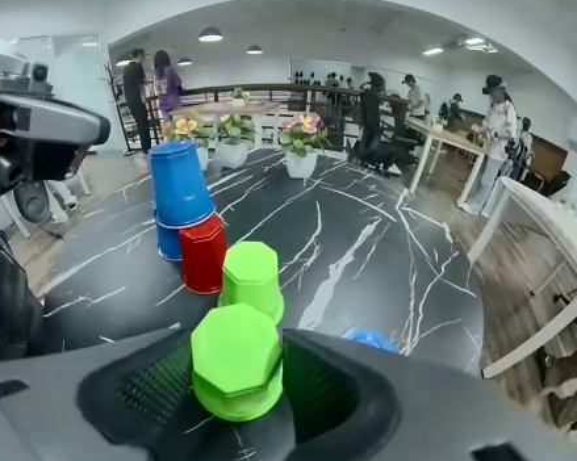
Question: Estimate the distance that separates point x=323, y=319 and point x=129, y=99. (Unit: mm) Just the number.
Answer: 3548

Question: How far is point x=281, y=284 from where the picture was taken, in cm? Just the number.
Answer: 24.4

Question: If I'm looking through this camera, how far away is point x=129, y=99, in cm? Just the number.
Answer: 198.9

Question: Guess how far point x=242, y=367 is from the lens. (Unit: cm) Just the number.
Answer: 9.3

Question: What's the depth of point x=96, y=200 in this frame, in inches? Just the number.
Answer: 60.9

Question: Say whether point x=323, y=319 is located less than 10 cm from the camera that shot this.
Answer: no

